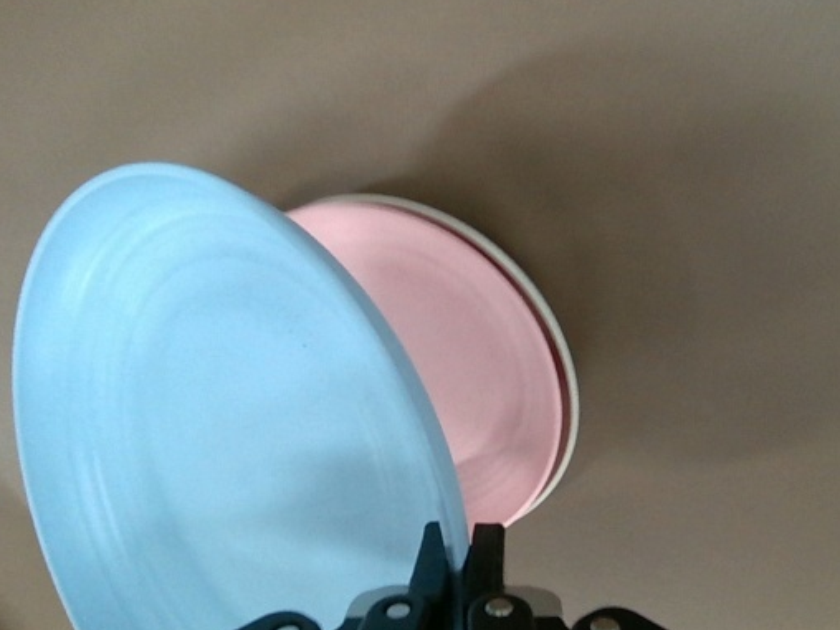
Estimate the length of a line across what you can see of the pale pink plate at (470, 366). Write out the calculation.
Actual size ≈ 16.4 cm
Edge pixels: (380, 196), (553, 488)
Size in pixels = √((553 − 380)² + (488 − 196)²) = 339 px
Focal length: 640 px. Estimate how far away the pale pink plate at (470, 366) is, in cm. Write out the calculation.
Depth = focal length × actual size ÷ size in pixels = 640 × 16.4 ÷ 339 = 31.0 cm
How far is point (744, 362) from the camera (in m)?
0.300
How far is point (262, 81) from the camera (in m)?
0.319
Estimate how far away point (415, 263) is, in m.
0.299
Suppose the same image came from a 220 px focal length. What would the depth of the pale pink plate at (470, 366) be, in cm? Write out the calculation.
Depth = focal length × actual size ÷ size in pixels = 220 × 16.4 ÷ 339 = 10.6 cm
